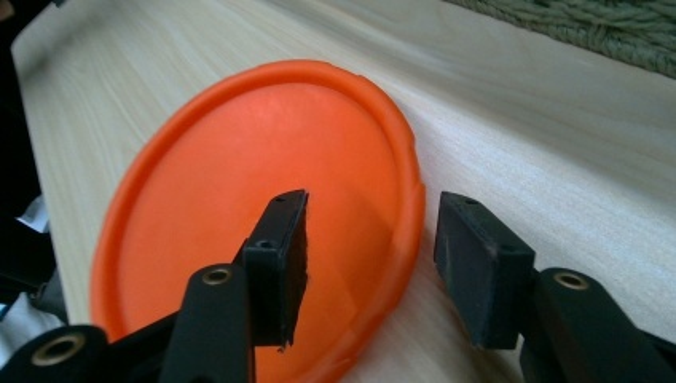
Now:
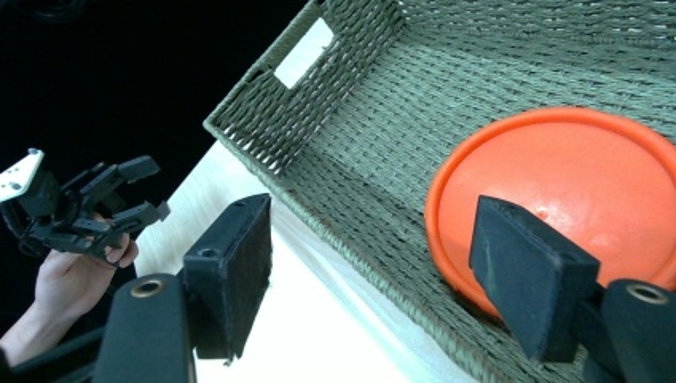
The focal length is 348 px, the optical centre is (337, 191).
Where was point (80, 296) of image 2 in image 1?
out of view
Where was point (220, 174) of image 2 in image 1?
out of view
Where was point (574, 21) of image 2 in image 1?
out of view
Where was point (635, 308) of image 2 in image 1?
on the gripper
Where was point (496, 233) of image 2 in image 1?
on the gripper
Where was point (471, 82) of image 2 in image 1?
out of view
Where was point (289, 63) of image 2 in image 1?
out of view
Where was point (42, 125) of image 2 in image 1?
out of view
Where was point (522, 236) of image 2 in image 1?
on the gripper
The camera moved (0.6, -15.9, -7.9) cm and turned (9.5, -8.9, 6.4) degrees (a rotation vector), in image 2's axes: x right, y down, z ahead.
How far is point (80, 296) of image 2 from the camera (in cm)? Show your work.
Same point in image 1: out of view, so can't triangulate
Depth: about 43.0 cm
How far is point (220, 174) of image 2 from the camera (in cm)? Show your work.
Same point in image 1: out of view, so can't triangulate
Depth: about 53.2 cm
